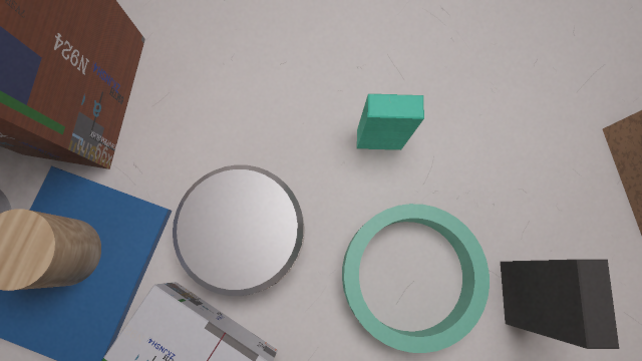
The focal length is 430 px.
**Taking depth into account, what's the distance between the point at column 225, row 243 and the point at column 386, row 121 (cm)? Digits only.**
12.6

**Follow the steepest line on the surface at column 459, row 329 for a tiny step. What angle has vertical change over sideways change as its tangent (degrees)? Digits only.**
1

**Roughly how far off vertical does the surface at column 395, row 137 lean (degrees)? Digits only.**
0

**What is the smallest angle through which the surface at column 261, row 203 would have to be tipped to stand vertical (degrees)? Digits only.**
90

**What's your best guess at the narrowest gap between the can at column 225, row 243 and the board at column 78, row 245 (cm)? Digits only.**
1.3

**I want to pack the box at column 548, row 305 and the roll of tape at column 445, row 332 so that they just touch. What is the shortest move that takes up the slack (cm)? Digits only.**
1.8

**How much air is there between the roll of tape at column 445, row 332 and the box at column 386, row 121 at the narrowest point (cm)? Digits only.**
4.4

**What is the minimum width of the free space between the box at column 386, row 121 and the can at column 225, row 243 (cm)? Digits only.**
5.9

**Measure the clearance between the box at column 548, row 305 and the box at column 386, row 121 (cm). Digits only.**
10.6

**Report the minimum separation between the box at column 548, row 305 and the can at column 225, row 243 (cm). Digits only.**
14.0

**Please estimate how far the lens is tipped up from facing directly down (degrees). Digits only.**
11

